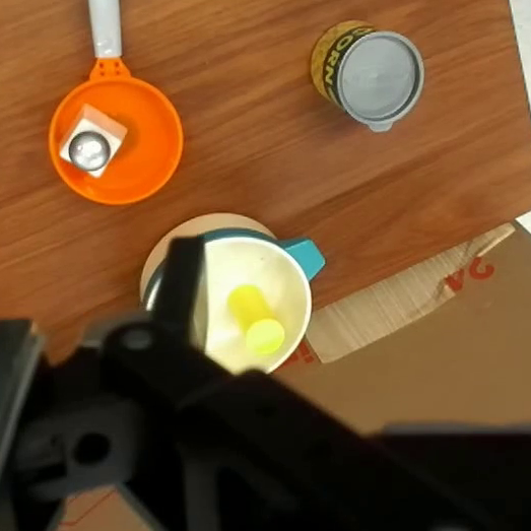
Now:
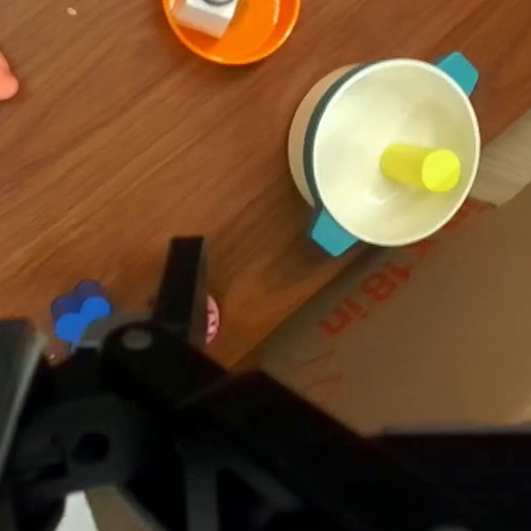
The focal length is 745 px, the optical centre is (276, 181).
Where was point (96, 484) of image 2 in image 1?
on the gripper
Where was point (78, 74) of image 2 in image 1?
out of view
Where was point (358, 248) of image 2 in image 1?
hidden
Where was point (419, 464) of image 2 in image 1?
on the gripper
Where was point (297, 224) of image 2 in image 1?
hidden
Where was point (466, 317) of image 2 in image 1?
hidden
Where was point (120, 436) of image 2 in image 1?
on the gripper
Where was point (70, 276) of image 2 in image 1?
out of view
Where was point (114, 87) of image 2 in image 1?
out of view
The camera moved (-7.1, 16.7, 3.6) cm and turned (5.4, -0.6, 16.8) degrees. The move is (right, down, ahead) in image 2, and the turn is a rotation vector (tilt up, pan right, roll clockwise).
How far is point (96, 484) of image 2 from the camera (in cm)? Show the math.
In image 1: it moves with the camera, so can't triangulate
Estimated depth ≈ 11.6 cm
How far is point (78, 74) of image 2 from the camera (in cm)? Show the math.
In image 1: out of view, so can't triangulate
Estimated depth ≈ 47.1 cm
